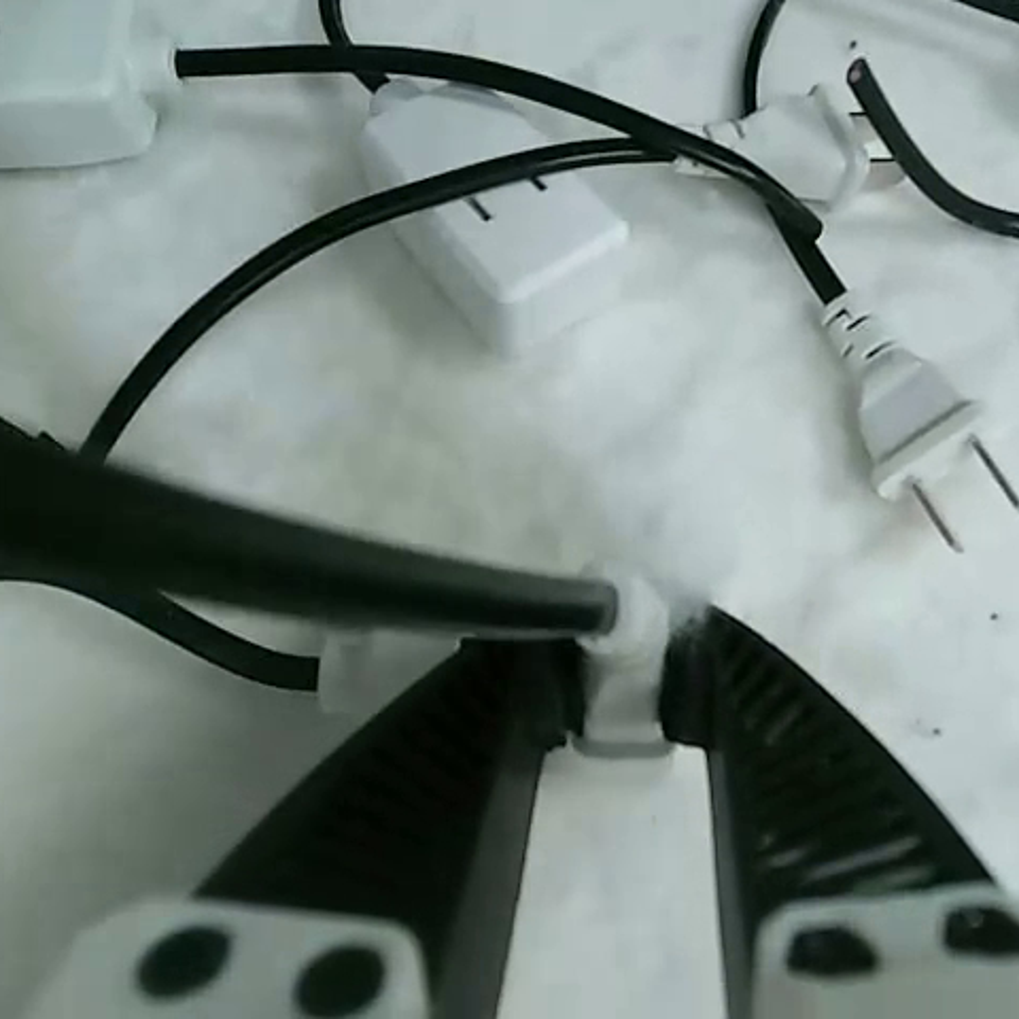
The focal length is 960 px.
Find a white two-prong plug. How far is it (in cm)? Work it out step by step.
Location: (916, 423)
Endpoints: (863, 441), (963, 395)
Size in pixels = √((963 - 863)² + (441 - 395)²) = 110 px
Real size ≈ 1.7 cm
Depth = focal length × real size / size in pixels = 960 × 1.7 / 110 = 14.8 cm
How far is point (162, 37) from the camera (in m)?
0.160
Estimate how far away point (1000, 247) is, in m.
0.168
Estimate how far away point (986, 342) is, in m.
0.163
